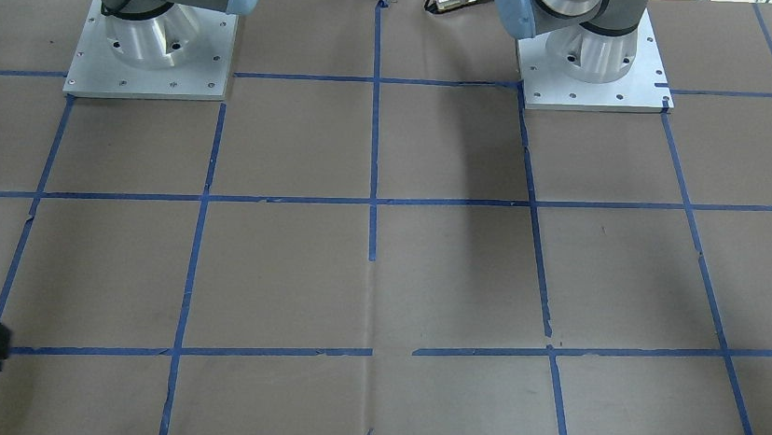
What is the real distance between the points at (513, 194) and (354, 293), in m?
0.29
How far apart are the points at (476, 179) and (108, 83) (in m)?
0.61
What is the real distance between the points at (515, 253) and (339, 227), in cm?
25.7
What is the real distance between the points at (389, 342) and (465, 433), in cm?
15.4
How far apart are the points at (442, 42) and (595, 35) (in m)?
0.26
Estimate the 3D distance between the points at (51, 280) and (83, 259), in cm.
4.7
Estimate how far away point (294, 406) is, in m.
0.81
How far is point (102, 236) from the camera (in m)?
0.92
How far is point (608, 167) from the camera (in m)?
1.03
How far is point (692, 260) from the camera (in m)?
0.94
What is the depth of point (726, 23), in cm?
120.7
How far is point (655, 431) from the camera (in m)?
0.82
